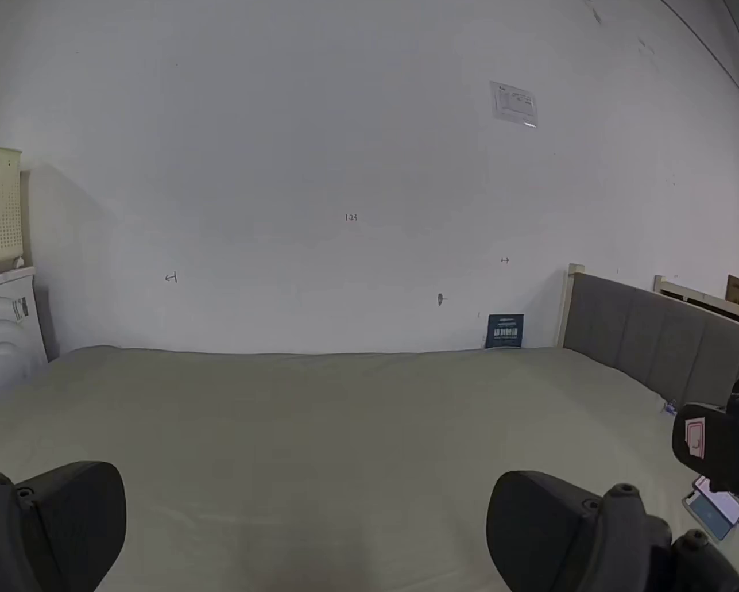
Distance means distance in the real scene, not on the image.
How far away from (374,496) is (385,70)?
4.122ft

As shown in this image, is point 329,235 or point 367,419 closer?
point 367,419

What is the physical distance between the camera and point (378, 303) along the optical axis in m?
1.164

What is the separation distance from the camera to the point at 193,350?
106.2 cm

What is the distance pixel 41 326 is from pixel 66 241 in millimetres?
425

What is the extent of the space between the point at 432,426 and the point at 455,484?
18.9cm

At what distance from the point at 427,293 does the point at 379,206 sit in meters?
0.358

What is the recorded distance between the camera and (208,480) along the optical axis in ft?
1.468

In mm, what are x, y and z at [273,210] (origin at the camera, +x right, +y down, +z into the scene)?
(-314, -290, 1032)

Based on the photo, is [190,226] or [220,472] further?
[190,226]

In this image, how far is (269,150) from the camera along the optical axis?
989mm

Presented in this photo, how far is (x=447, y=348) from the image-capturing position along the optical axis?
1.253 m

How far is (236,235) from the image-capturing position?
40.29 inches

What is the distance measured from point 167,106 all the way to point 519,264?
1.450m

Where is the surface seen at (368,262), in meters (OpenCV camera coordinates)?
(-0.001, -0.115, 1.130)

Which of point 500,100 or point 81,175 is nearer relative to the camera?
point 81,175

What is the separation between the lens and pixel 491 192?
3.837 ft

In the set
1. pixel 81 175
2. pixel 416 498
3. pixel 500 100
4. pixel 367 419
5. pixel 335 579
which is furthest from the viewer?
pixel 500 100

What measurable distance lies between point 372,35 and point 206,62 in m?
0.607

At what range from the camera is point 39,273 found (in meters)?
0.862

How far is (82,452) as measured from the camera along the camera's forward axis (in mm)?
420

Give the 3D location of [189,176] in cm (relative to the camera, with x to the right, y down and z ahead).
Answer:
(-59.5, -42.2, 94.9)

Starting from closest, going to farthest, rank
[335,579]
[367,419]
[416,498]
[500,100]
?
[335,579] < [416,498] < [367,419] < [500,100]
